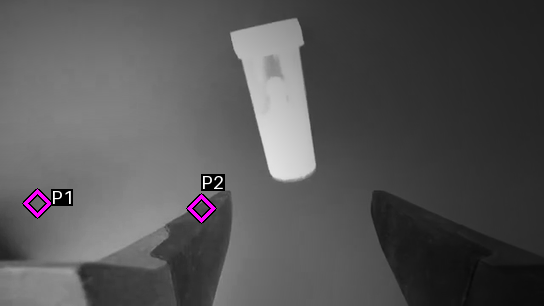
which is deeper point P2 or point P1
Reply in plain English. Point P1, by depth.
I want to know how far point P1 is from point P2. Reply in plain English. They're about 0.141 m apart.
